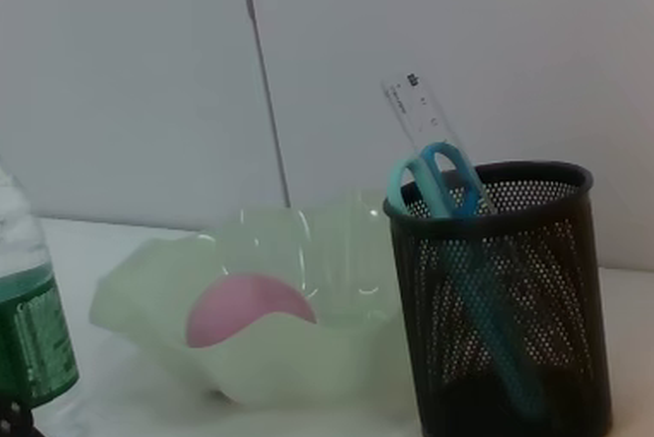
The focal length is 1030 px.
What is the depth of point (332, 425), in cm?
48.1
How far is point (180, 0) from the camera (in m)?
0.77
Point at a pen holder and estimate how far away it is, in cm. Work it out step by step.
Location: (495, 283)
Edge pixels: (406, 323), (600, 307)
Span in pixels = sqrt((600 - 406)**2 + (323 - 307)**2) = 195 px
Actual span ~ 7.7 cm
Distance = focal length * actual span / span in pixels = 1030 * 7.7 / 195 = 40.7 cm
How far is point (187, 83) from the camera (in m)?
0.80
